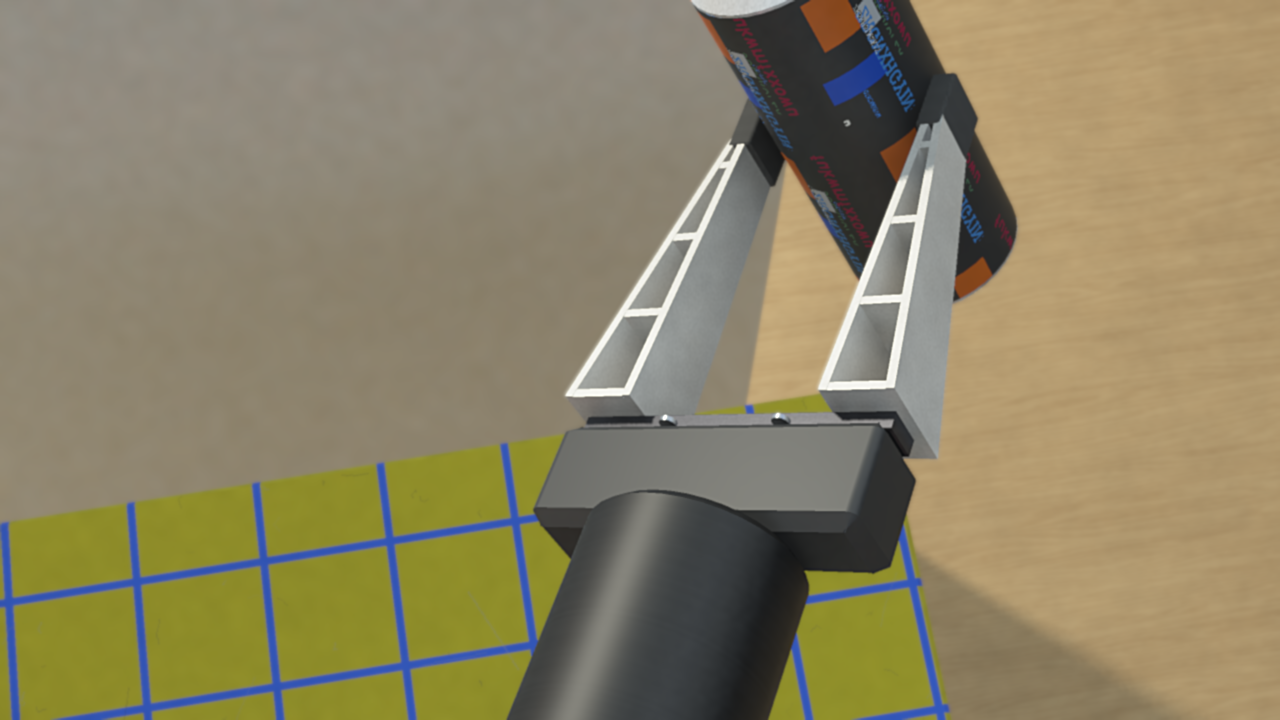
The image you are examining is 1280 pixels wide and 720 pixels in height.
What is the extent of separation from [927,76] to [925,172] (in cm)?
3.9

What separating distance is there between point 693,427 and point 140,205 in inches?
23.32

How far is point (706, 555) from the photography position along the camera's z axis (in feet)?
1.493

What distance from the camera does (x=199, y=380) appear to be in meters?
1.277

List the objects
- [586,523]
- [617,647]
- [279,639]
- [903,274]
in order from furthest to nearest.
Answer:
[279,639] > [903,274] > [586,523] > [617,647]

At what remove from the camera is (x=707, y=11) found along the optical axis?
1.717 ft

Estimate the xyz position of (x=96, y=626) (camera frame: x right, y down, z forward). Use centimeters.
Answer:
(-22.9, 11.2, 81.7)

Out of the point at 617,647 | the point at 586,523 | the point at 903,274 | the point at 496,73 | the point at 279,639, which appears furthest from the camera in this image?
the point at 496,73

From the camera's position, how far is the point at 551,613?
1.529 feet

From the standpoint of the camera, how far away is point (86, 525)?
0.832 metres

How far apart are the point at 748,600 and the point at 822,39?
6.23 inches

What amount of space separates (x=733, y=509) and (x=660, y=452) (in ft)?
0.129

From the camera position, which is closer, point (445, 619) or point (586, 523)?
point (586, 523)

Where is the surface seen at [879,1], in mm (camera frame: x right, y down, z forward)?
(65, -97, 524)

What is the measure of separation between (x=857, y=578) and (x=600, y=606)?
38.8 centimetres

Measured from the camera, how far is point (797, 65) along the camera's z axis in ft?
1.723

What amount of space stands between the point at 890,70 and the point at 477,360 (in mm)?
819

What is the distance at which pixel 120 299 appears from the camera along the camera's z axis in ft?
3.702

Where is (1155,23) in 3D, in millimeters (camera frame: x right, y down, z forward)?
(486, -317, 1826)

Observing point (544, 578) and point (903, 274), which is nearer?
point (903, 274)

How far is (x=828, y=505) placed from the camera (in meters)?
0.461

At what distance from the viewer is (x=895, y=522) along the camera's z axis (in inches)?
18.61
